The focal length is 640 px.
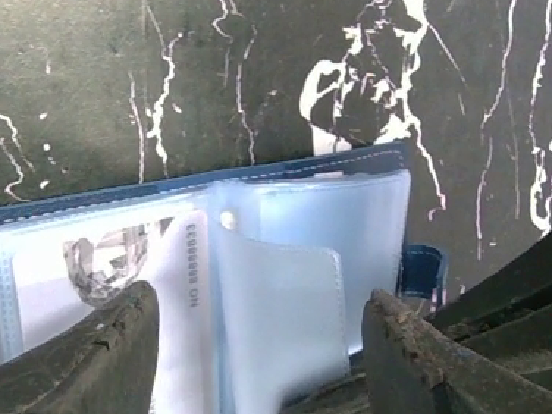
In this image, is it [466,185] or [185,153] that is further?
[466,185]

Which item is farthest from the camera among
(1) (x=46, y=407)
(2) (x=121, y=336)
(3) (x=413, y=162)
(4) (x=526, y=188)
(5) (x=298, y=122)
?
(4) (x=526, y=188)

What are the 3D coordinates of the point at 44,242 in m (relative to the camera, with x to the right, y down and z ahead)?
(-0.056, 0.009, 0.153)

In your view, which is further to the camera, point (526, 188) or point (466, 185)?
point (526, 188)

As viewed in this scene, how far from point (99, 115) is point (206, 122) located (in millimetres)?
32

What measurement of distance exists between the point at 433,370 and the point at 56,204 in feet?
0.346

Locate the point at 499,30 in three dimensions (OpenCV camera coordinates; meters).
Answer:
(0.089, -0.070, 0.254)

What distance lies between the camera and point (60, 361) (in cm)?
9.6

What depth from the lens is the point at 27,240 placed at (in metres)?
0.151

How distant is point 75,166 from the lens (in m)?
0.161

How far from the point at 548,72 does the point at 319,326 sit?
187mm

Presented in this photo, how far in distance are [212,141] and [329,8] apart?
58 mm

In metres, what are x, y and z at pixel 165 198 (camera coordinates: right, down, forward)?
(-0.030, -0.002, 0.173)

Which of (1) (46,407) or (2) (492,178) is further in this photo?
(2) (492,178)

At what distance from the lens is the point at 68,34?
15.3cm

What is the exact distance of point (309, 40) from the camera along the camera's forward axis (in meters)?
0.198

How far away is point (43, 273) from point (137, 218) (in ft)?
0.090

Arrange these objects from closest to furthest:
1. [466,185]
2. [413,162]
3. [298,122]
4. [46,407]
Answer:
1. [46,407]
2. [298,122]
3. [413,162]
4. [466,185]

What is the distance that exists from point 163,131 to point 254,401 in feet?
0.254

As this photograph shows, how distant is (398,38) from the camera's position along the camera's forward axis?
221 mm

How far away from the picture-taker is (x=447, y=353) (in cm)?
10.2

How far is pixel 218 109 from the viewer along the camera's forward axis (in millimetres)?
183

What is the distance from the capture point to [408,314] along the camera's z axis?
12.3 cm
